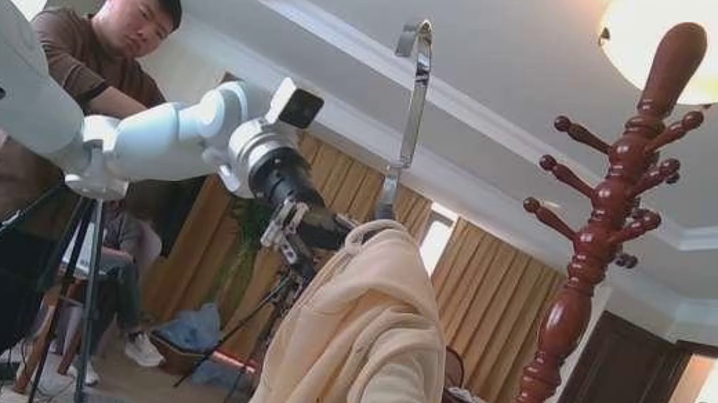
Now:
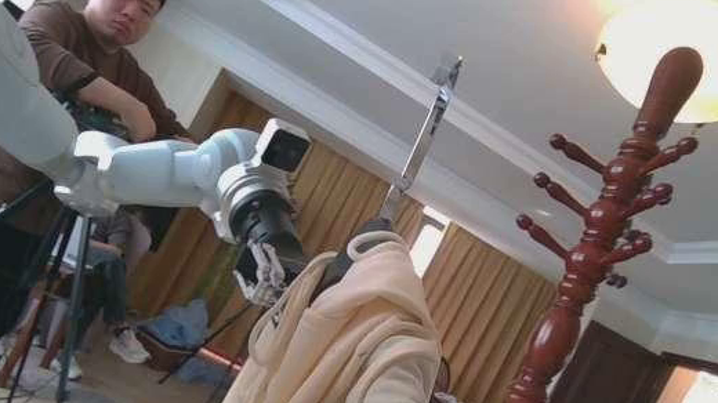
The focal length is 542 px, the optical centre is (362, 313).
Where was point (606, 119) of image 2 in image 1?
[612, 105]
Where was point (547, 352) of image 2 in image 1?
[559, 333]
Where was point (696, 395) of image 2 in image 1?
[714, 383]
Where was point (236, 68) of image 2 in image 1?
[238, 70]
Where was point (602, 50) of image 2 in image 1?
[605, 34]
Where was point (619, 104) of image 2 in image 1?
[624, 89]
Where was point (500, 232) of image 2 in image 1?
[509, 225]
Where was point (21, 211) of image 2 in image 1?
[33, 219]
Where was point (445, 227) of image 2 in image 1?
[453, 222]
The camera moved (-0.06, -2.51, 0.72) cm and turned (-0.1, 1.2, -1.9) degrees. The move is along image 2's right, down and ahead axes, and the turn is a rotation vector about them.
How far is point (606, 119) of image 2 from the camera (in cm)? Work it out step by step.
Match in image 1: (612, 105)
Lens distortion: small
Corrected for the turn = (612, 105) rotated by (0.1, -1.2, 1.9) degrees = (605, 114)
Shift in y = 114 - 119 = -5 px, too small to triangulate
Depth by eye ≈ 291.0 cm
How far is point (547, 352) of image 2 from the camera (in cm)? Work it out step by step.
Match in image 1: (559, 333)
Lens distortion: small
Corrected for the turn = (559, 333) rotated by (0.1, -1.2, 1.9) degrees = (545, 338)
Shift in y = 338 - 352 = -14 px
Pixels from centre = 338 - 313 = 25 px
Depth = (focal length · move down - pixels from centre · move ahead) / shift = (542 · (-2.51) - 25 · 0.72) / (-14) = (-1360.42 - 18) / (-14) = -1378.42 / (-14) = 98.5 cm
